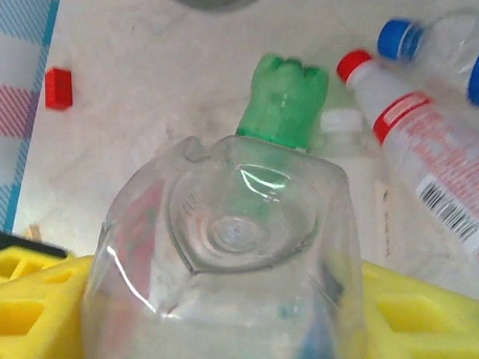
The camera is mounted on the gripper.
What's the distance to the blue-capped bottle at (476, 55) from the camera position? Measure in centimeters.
Roughly 23.8 centimeters from the viewpoint.
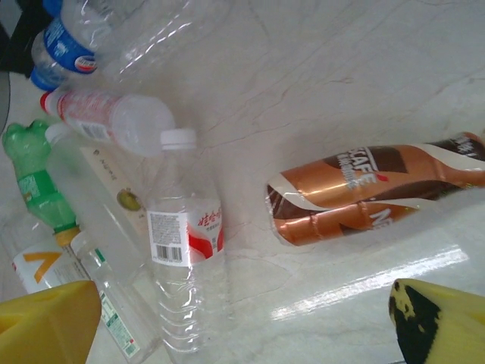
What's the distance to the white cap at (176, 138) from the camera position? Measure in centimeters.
Roughly 26.2 centimeters from the viewpoint.
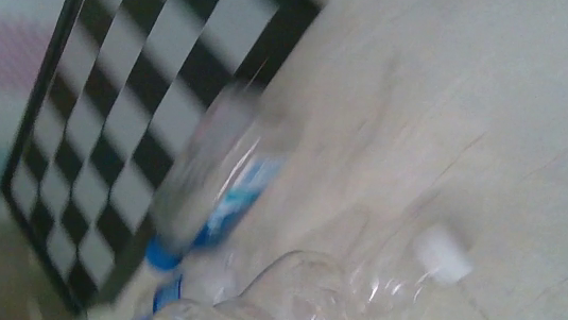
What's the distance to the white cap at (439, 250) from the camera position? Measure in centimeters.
Roughly 21.9 centimeters from the viewpoint.
